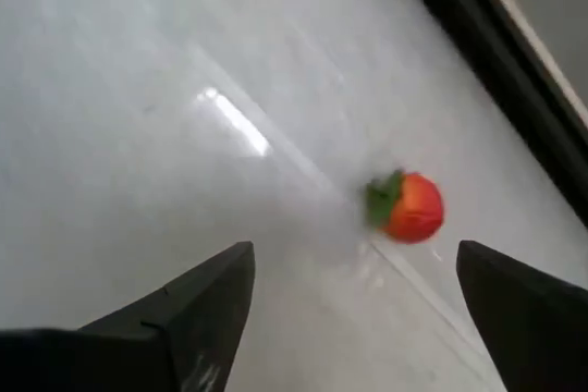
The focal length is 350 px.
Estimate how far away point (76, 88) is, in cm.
15.3
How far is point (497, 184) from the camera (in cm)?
19.4
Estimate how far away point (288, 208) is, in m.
0.171
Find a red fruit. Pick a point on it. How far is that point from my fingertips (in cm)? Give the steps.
Where the fingertips would meet: at (354, 257), depth ≈ 10.9 cm
Red fruit: at (404, 199), depth ≈ 17.0 cm
Forward = object depth - fingertip depth = 17.0 - 10.9 = 6.1 cm
Right of the fingertips ≈ 3.0 cm
Down from the fingertips ≈ -1.7 cm
Total distance = √(forward² + right² + down²) = √(6.1² + 3.0² + (-1.7)²) = 7.0 cm
